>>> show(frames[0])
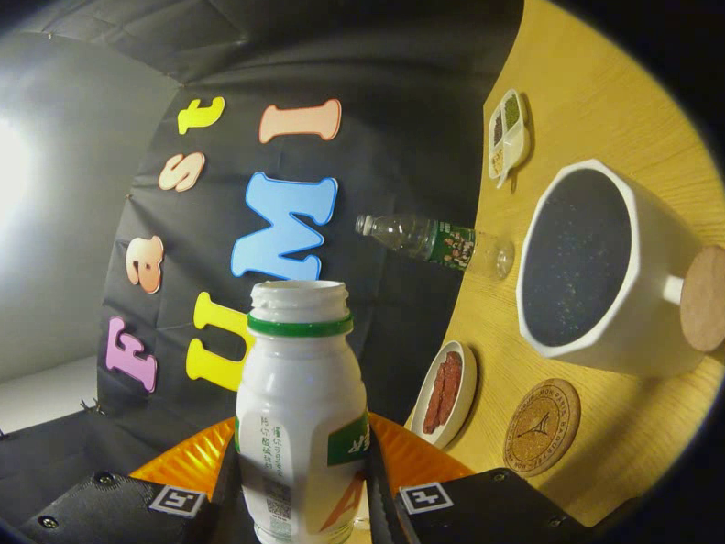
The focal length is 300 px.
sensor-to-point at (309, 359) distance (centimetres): 9.2
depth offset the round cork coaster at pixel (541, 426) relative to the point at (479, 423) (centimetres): -10.6
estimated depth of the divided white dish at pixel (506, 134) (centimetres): 44.4
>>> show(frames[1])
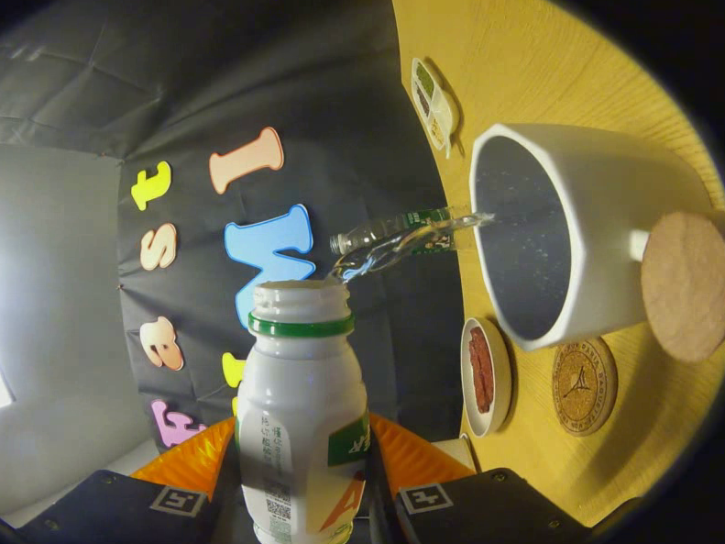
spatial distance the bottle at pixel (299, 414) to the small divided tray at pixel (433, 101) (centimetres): 54.2
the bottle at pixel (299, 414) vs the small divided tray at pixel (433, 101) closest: bottle
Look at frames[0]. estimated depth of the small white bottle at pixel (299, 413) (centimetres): 8.4
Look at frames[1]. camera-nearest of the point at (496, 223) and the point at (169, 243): point at (496, 223)
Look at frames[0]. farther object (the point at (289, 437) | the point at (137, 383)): point at (137, 383)
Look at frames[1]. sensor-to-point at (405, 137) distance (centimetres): 72.8
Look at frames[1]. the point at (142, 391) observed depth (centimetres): 96.7
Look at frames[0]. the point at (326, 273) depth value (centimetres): 76.9
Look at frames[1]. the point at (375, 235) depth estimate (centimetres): 38.6
